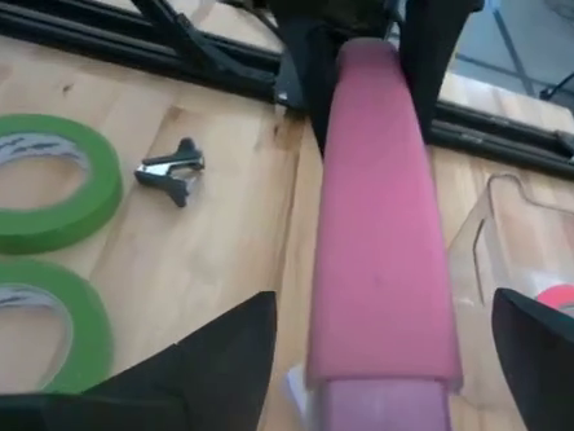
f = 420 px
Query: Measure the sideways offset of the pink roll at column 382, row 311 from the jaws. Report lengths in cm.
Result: 0.3 cm to the left
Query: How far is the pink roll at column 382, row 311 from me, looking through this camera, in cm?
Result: 9.1 cm
